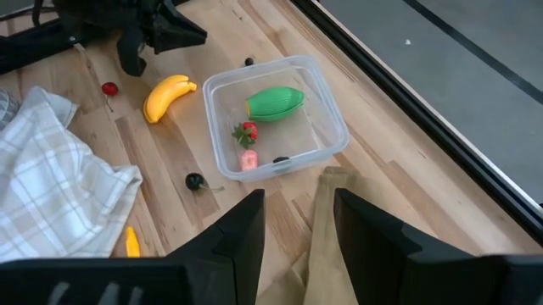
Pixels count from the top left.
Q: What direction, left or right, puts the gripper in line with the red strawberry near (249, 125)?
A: left
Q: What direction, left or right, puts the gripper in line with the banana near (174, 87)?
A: left
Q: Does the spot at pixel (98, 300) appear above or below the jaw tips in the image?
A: below
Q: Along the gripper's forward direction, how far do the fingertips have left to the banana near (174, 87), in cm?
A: 36.0 centimeters
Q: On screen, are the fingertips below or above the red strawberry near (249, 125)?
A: below
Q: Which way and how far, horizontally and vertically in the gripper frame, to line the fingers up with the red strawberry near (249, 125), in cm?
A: 5.0 centimeters left / 4.8 centimeters down
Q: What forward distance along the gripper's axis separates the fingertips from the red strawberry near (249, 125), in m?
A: 0.290 meters
